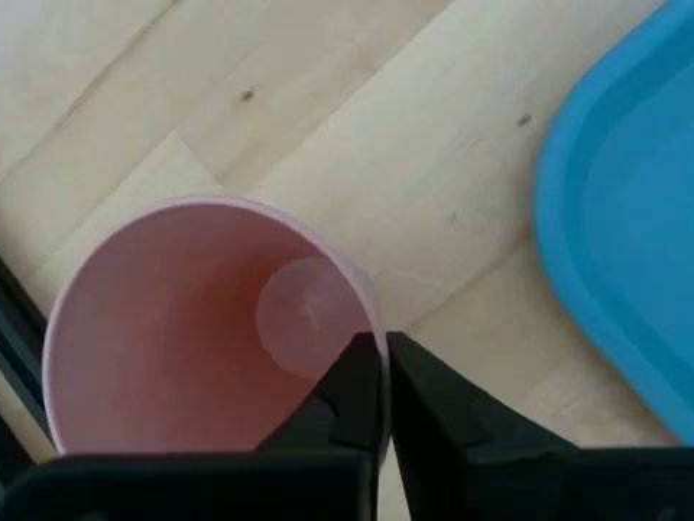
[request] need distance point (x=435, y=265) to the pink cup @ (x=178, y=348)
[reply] 10.8 centimeters
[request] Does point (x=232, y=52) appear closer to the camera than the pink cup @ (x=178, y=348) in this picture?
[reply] Nope
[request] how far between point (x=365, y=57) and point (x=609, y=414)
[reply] 17.7 centimeters
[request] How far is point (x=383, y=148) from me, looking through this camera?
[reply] 20.0 centimeters
